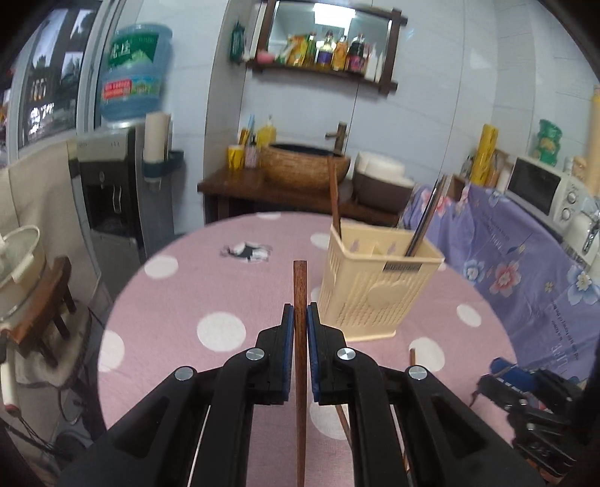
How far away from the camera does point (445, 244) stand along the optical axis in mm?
794

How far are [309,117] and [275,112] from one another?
0.588 ft

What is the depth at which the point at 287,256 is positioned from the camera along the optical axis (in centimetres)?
48.7

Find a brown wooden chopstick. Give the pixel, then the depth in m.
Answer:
(299,285), 0.118 m

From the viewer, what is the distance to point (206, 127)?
0.758 meters

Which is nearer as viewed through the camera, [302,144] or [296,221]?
[296,221]

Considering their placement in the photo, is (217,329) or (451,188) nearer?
(217,329)

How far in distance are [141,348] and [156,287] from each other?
12.8cm

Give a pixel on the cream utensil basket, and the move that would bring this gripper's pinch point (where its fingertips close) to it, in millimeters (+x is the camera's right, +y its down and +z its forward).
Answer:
(375, 289), offset (88, 9, 127)

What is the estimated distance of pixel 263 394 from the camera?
6.3cm

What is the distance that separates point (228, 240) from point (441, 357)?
489 millimetres

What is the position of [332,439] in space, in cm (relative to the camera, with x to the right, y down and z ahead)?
(3.6, 21.1, 19.2)

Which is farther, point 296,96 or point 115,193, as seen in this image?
point 296,96

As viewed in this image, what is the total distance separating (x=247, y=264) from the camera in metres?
0.441

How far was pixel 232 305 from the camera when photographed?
34.8cm

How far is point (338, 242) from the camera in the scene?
0.809 feet

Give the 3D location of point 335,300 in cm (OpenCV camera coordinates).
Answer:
(4.1, 5.8, 26.8)

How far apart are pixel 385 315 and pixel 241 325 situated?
8.16 inches

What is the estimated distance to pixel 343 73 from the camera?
847 millimetres
